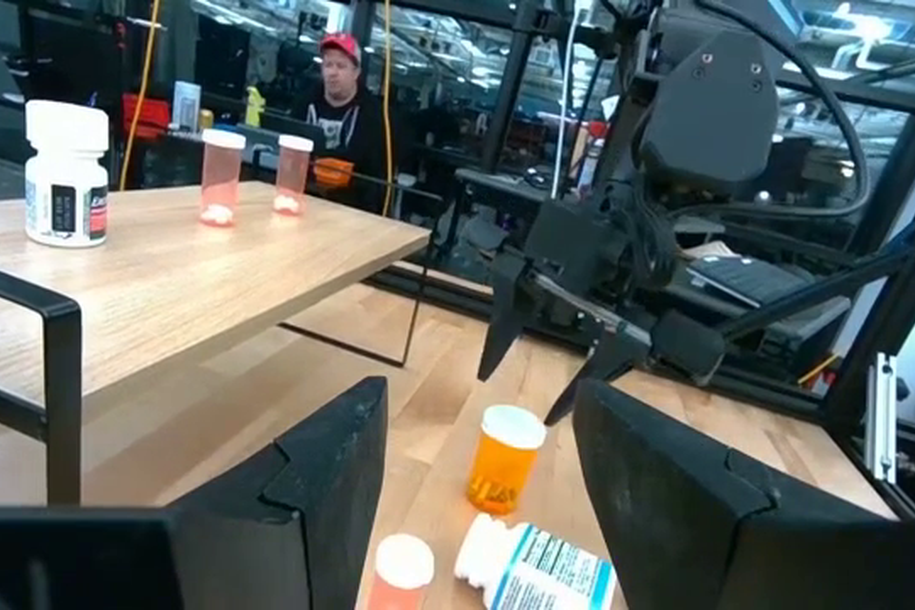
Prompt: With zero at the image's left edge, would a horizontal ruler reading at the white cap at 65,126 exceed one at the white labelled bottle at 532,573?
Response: no

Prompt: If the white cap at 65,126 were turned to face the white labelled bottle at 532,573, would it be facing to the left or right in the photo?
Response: right

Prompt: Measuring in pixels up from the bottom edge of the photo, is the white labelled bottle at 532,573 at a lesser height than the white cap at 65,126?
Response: yes

